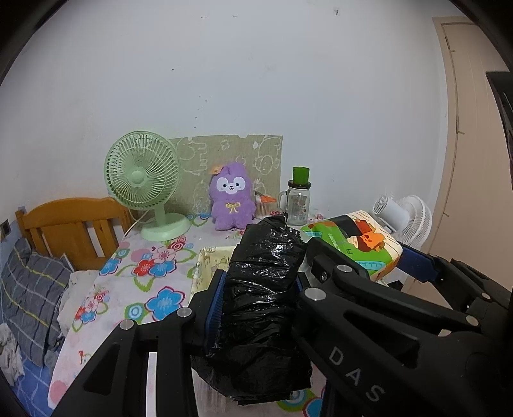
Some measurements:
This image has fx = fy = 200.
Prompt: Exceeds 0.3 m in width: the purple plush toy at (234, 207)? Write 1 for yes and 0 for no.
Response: 0

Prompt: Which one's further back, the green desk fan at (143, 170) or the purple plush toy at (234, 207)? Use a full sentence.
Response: Comparing the purple plush toy at (234, 207) and the green desk fan at (143, 170), the more distant object is the purple plush toy.

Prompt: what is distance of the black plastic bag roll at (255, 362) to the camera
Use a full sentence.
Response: Measured from the camera, the black plastic bag roll at (255, 362) is 7.1 cm away.

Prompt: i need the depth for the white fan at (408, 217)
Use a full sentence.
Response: In this image, the depth of the white fan at (408, 217) is roughly 65.3 cm.

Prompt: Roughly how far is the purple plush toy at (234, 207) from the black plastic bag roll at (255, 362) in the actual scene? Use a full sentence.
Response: From the purple plush toy at (234, 207) to the black plastic bag roll at (255, 362) it is 53.5 cm.

